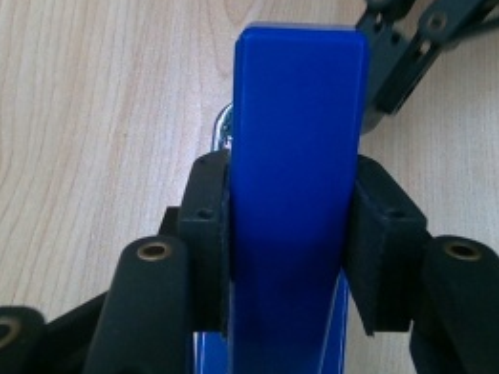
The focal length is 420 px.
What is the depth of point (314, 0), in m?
0.199
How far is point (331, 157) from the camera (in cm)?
7.3
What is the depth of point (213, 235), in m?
0.065
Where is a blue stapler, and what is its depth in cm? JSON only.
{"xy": [297, 182], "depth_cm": 7.3}
